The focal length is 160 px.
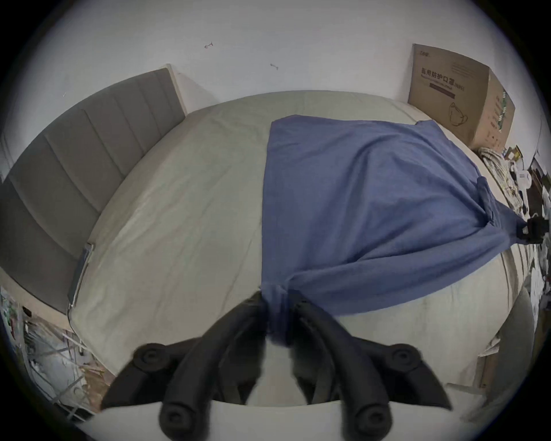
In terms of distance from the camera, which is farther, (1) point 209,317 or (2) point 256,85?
(2) point 256,85

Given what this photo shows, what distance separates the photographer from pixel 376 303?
131 mm

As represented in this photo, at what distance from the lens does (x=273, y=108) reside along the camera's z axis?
51.0 cm

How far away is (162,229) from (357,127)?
18.91 inches

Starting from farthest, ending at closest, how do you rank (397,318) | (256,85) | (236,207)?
(256,85), (236,207), (397,318)

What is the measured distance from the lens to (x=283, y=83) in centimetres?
71.6

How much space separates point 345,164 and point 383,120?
0.37 meters

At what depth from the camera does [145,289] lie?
16.7 cm

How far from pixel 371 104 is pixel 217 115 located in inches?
26.59

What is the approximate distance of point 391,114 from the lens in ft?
1.48

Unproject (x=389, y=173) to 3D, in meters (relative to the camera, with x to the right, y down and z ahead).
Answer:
(0.190, -0.080, 0.224)

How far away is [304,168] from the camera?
0.26 meters

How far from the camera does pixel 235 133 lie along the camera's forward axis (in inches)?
15.48

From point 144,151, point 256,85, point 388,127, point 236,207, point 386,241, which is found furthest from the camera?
point 256,85

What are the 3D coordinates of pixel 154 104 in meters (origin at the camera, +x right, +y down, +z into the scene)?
(-0.564, -0.544, 0.486)

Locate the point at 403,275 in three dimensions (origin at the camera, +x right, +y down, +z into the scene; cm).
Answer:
(13.7, 5.8, 13.4)

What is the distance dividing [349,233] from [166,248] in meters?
0.25

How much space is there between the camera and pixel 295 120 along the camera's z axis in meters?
0.39

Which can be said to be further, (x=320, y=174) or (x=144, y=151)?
(x=144, y=151)

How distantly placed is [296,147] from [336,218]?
18.3 centimetres

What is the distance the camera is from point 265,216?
212 mm

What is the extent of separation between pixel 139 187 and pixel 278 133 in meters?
0.39

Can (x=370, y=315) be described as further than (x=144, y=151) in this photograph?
No
